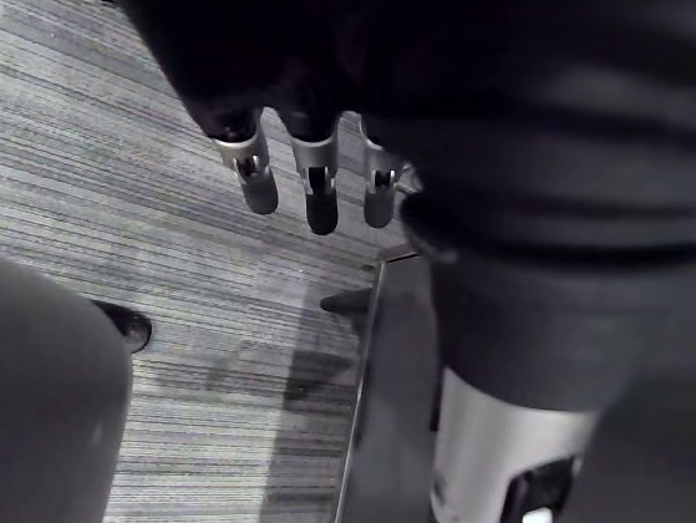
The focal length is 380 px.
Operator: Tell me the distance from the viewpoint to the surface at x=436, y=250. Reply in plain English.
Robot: That's 8.7 cm.
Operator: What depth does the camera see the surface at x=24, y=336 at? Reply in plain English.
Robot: 14.6 cm or so.
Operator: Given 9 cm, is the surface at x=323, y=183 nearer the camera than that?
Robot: no
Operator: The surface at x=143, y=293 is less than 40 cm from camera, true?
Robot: no
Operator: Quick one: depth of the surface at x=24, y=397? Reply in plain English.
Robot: It's 13.8 cm away.
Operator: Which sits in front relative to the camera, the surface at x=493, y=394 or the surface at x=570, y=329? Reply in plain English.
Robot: The surface at x=570, y=329 is closest.
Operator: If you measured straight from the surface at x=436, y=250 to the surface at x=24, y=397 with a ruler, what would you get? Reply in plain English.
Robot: My estimate is 15.5 cm.
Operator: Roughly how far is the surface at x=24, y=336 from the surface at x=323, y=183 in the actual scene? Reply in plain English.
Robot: 12.9 cm or so.
